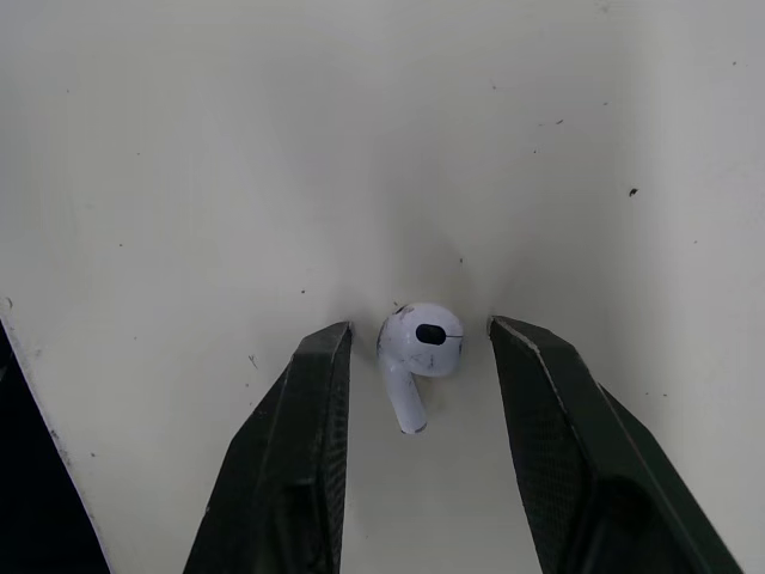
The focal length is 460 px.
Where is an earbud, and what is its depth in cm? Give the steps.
Location: (418, 354)
Endpoints: (390, 401), (440, 306)
Span in pixels = √((440 − 390)² + (401 − 306)²) = 107 px
Physical span ≈ 2.4 cm
Depth = focal length × physical span / span in pixels = 460 × 2.4 / 107 = 10.3 cm
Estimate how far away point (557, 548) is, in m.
0.067
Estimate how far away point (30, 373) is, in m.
0.111
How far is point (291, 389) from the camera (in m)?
0.071
